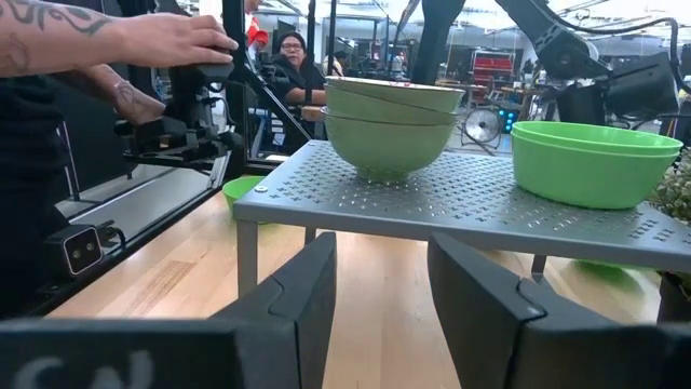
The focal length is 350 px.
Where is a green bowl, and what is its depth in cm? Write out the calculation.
Position in the image: (586, 178)
Opposite edges: (587, 206), (594, 151)
Span in the image = sqrt((594 - 587)^2 + (206 - 151)^2) = 55 px
True span: about 4.5 cm
Distance = focal length * true span / span in the image = 350 * 4.5 / 55 = 28.6 cm
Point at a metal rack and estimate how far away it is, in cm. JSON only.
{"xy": [461, 200], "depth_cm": 27.7}
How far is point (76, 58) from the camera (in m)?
0.35
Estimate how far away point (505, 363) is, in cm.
6.2
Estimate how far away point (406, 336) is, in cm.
36.2
